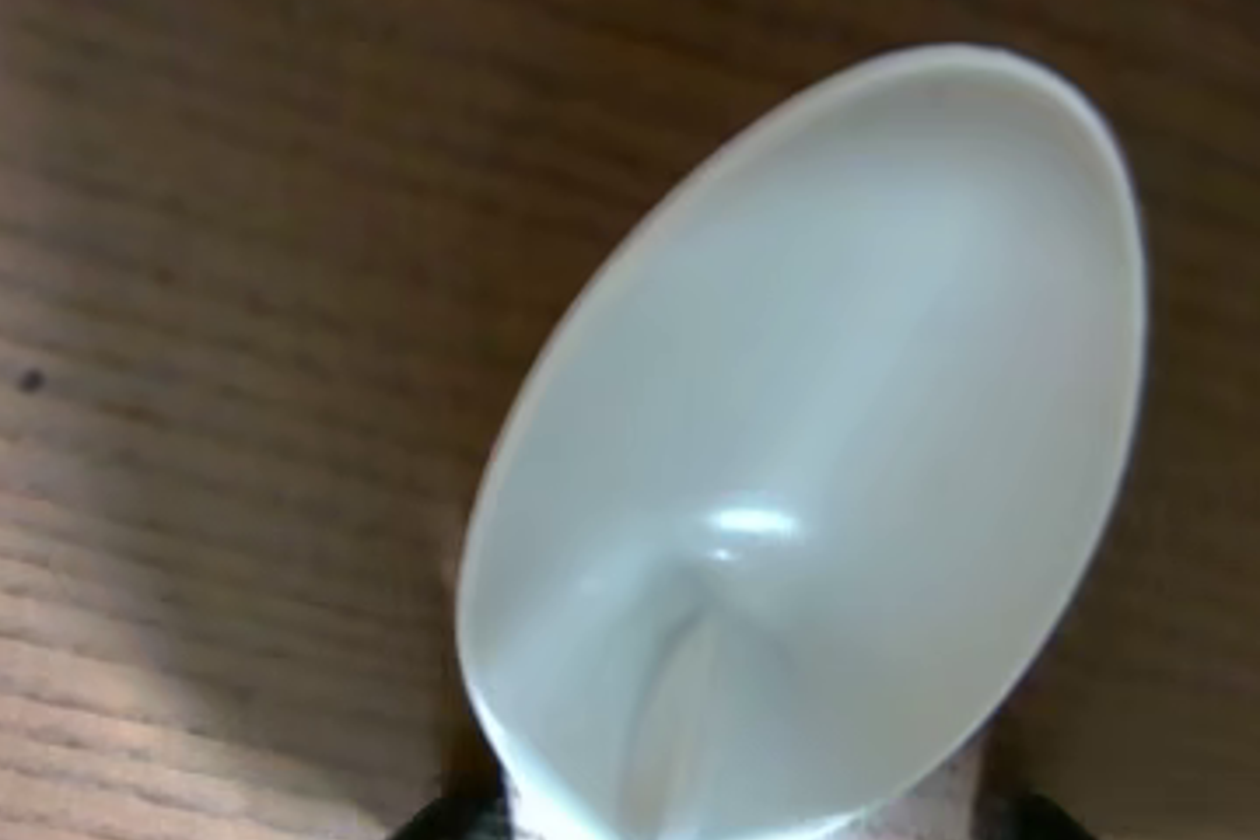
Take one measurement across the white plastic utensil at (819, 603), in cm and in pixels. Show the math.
Physical span ≈ 4.1 cm
Endpoints: (515, 407), (989, 712)
Span in pixels = √((989 − 515)² + (712 − 407)²) = 564 px
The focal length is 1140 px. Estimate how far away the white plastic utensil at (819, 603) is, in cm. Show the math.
Depth = focal length × physical span ÷ span in pixels = 1140 × 4.1 ÷ 564 = 8.3 cm
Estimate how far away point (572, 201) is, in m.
0.074
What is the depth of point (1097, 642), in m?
0.091
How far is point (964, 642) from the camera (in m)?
0.082
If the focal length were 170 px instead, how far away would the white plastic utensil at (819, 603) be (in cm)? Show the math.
Depth = focal length × physical span ÷ span in pixels = 170 × 4.1 ÷ 564 = 1.2 cm
